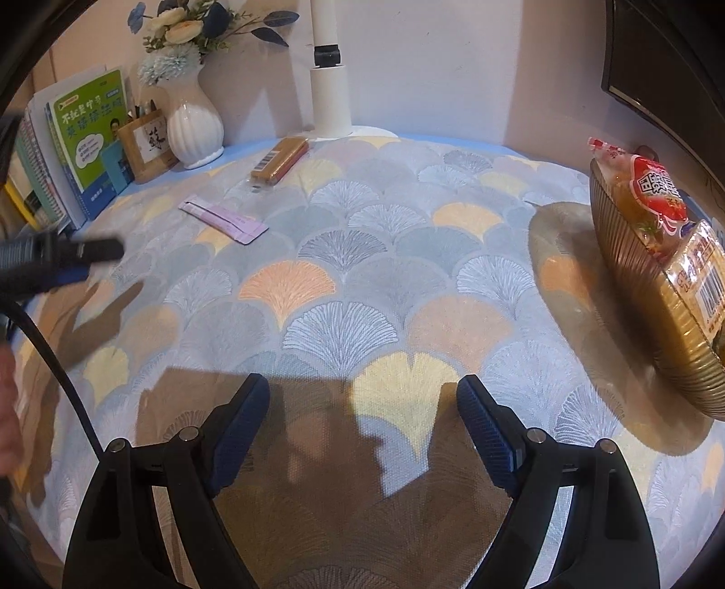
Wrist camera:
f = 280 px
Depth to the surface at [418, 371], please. About 126 mm
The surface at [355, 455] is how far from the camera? About 103 mm
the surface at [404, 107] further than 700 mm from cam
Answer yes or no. No
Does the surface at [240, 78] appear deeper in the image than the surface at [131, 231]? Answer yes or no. Yes
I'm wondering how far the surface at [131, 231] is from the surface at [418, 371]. About 319 mm
